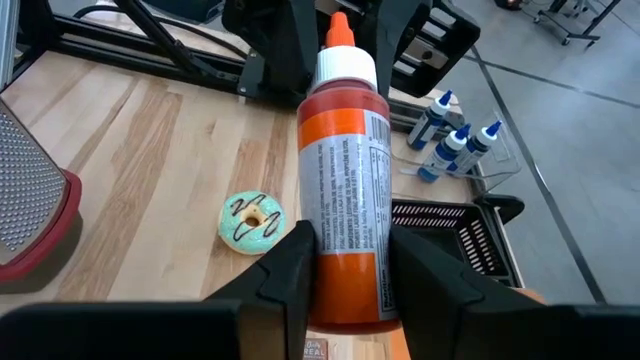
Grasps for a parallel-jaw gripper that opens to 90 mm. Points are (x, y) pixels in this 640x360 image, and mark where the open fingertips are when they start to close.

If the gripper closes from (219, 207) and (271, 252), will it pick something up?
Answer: Yes

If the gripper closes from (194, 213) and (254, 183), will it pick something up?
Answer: No

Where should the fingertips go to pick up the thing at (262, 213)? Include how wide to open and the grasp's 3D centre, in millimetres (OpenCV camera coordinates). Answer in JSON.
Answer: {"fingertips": [[215, 219], [287, 231]], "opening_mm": 90, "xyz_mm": [-86, 56, 411]}

